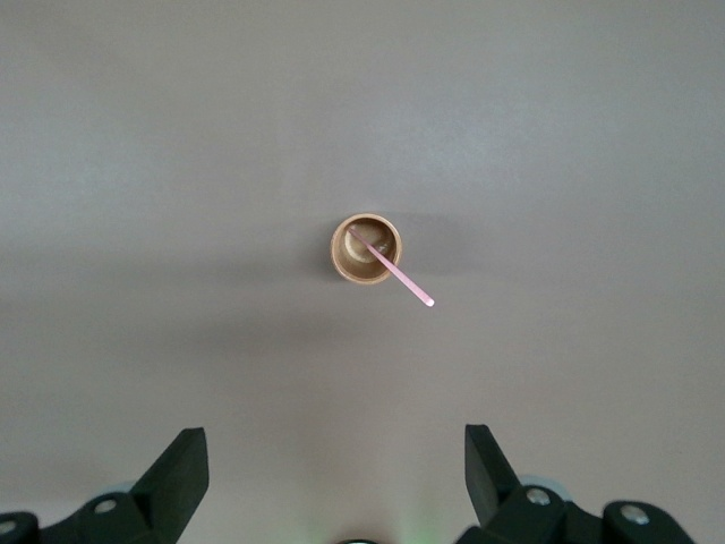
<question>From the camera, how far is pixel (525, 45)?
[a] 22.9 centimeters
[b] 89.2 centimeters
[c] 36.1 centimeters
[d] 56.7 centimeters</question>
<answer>[d] 56.7 centimeters</answer>
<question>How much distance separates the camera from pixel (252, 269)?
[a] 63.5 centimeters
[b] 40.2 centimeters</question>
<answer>[a] 63.5 centimeters</answer>
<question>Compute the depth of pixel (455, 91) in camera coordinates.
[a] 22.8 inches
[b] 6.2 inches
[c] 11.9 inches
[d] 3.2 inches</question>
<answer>[a] 22.8 inches</answer>
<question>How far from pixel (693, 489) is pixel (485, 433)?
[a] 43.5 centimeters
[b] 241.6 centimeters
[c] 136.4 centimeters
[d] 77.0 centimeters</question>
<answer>[d] 77.0 centimeters</answer>
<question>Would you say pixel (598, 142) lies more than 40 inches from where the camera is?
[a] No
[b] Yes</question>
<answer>[a] No</answer>
